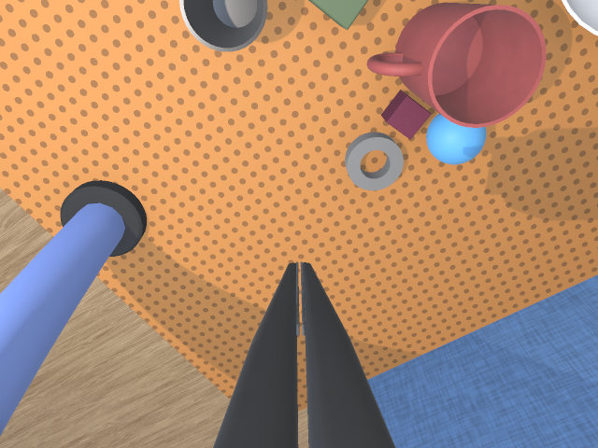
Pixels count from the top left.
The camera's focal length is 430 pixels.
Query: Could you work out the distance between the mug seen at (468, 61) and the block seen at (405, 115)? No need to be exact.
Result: 8 centimeters
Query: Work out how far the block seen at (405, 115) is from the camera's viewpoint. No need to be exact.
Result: 41 centimeters
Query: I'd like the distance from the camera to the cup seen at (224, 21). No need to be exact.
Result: 40 centimeters
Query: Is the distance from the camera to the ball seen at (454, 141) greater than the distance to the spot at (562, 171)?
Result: No
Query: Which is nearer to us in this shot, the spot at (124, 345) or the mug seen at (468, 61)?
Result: The mug seen at (468, 61)
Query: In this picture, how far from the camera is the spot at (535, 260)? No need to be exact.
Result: 54 centimeters
